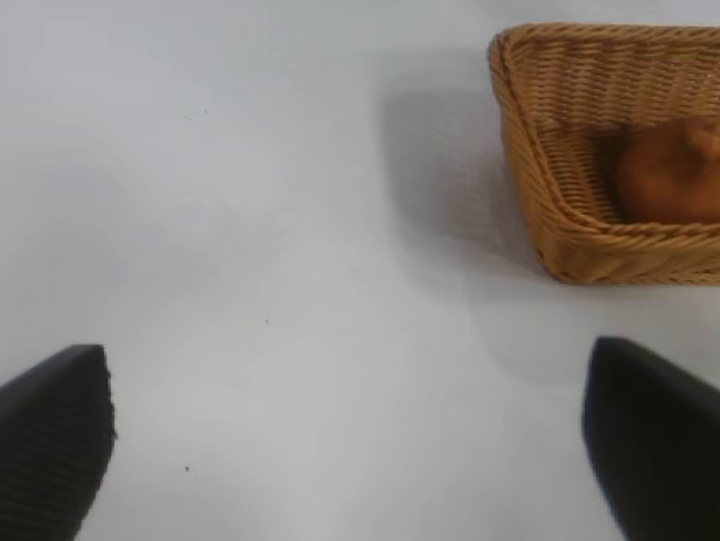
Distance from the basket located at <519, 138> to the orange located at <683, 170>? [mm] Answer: approx. 113 millimetres
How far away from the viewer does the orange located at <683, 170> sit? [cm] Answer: approx. 45.8 centimetres
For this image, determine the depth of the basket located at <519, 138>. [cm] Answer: approx. 43.7 centimetres
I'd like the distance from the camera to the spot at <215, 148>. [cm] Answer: approx. 51.2 centimetres
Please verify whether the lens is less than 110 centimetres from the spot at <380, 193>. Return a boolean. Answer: true
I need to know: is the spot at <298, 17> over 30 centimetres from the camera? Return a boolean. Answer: true
